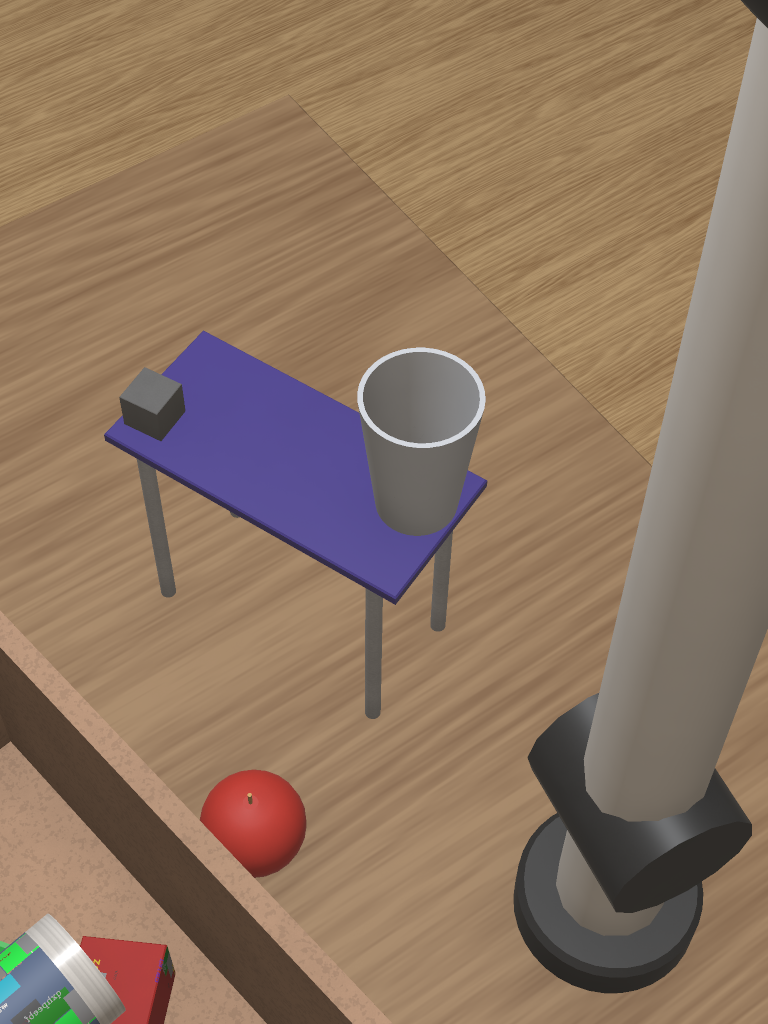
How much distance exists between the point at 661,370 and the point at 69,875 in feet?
4.886

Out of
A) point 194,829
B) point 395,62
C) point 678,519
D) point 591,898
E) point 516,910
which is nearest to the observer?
point 678,519

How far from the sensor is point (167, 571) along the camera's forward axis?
111.2cm

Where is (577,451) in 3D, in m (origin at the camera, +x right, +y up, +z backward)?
(0.139, 0.043, -1.211)

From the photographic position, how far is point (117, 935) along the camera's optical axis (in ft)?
3.278

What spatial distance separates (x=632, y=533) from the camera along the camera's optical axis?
117.1 cm

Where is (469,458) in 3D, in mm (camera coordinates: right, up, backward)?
(47, 29, -919)

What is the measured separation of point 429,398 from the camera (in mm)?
940

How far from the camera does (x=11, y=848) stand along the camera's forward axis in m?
1.030

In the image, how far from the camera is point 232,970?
37.59 inches

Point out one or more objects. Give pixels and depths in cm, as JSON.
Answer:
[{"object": "cup", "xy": [419, 413], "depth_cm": 94.9}]

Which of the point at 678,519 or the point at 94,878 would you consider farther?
the point at 94,878

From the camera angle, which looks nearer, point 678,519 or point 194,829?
point 678,519

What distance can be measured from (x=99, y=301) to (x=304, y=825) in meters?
0.479

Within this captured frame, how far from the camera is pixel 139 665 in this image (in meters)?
1.107

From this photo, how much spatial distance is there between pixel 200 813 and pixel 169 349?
0.379 metres

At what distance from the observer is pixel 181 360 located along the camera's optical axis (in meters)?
1.034

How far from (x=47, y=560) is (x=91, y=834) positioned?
0.685 ft
